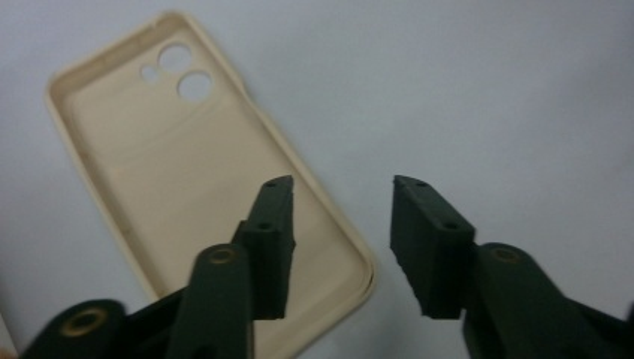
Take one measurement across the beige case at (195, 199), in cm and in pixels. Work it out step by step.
Physical span ≈ 8.8 cm
Edges: (124, 253), (280, 135)
Span in pixels = sqrt((280 - 124)^2 + (253 - 135)^2) = 196 px
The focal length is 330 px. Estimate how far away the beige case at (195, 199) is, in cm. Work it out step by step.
Distance = focal length * physical span / span in pixels = 330 * 8.8 / 196 = 14.8 cm
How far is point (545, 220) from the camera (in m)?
0.146
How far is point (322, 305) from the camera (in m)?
0.137
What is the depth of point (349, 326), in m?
0.135
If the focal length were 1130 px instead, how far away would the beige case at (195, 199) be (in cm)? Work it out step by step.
Distance = focal length * physical span / span in pixels = 1130 * 8.8 / 196 = 50.7 cm
